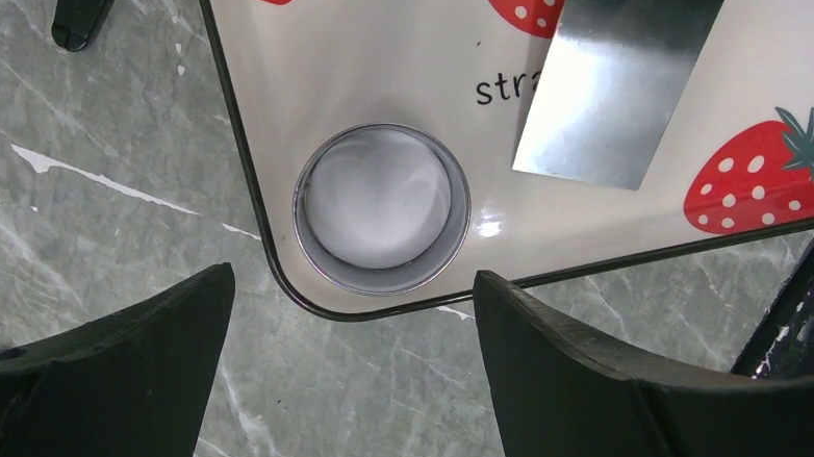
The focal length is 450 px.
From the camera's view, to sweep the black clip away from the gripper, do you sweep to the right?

no

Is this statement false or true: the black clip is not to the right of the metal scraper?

true

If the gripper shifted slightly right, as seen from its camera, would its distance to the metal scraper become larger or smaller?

smaller

